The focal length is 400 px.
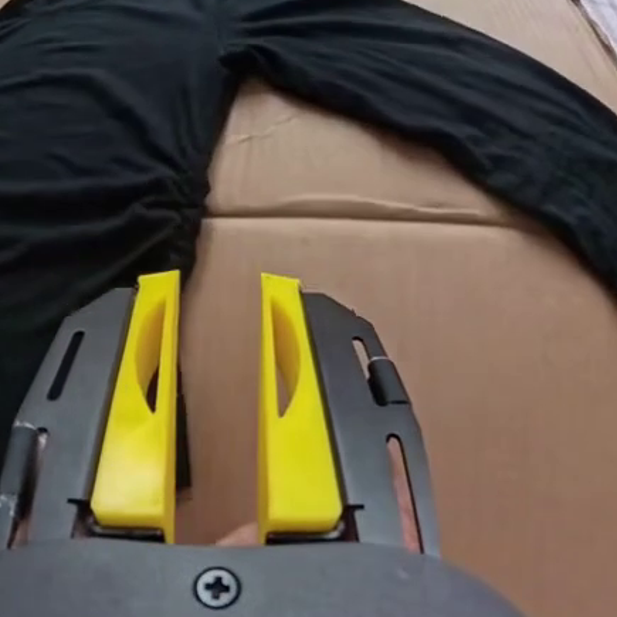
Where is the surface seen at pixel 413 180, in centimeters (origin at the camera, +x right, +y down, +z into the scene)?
(10.4, -11.9, 37.3)

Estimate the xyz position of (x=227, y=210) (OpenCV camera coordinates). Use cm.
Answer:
(-7.5, -9.4, 37.2)

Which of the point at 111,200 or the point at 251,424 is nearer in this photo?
the point at 251,424

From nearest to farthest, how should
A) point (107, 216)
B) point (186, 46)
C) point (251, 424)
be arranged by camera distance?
point (251, 424) → point (107, 216) → point (186, 46)

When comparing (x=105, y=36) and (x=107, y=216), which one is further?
(x=105, y=36)

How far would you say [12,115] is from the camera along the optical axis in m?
0.43

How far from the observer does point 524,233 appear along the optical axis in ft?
1.16

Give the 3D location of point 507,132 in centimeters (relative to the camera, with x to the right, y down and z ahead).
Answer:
(21.2, -17.2, 37.3)

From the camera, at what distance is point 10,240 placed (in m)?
0.37

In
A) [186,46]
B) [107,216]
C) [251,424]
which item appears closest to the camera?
[251,424]

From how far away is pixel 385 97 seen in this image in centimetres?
39.1

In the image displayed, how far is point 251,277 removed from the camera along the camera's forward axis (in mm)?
351

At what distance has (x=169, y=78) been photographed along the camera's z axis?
416 mm

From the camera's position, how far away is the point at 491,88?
0.40 m

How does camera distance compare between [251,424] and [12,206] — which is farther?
[12,206]

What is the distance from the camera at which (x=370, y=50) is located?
418 millimetres

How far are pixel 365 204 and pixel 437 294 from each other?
10.4 cm

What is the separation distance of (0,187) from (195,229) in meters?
0.29

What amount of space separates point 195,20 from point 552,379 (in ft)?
1.97

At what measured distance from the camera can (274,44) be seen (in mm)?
417

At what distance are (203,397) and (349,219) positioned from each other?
20.5cm

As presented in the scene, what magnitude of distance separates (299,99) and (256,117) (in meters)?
0.05

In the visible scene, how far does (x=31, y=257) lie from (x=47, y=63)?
14.33 inches
